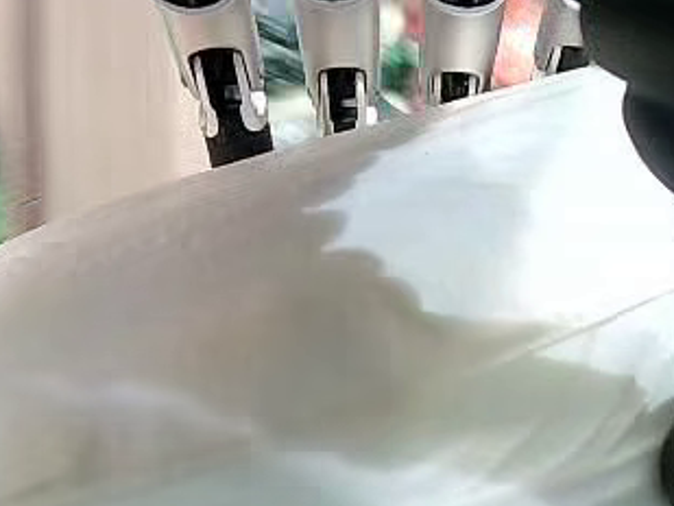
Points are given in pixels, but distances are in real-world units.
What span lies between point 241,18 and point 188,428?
7.6cm

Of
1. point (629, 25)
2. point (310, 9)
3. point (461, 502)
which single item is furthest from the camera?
point (310, 9)

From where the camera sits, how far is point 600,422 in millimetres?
100

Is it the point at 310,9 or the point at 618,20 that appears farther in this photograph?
the point at 310,9

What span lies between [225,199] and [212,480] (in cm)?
4.5

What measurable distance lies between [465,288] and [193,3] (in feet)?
0.223

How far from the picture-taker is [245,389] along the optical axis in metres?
0.102

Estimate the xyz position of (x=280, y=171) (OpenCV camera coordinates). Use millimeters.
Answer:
(-9, -14, 117)

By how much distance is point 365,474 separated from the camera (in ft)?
0.322

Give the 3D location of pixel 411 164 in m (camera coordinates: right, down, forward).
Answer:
(0.012, -0.014, 0.113)

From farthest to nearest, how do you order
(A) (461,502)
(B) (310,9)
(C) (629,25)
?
(B) (310,9), (A) (461,502), (C) (629,25)

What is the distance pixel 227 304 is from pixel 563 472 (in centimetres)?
5.7

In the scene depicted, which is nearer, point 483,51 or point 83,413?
point 83,413

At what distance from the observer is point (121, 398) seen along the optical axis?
0.333ft

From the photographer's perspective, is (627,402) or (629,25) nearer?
(629,25)

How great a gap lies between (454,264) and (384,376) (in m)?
0.021

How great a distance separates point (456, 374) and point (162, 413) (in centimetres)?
4.3

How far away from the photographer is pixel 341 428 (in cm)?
10.0

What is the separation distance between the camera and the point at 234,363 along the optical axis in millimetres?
103

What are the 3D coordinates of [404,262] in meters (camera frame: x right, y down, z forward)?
(0.011, 0.002, 0.106)

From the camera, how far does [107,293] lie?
109 millimetres

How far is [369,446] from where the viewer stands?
99 mm

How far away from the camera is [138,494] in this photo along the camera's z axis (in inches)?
3.89
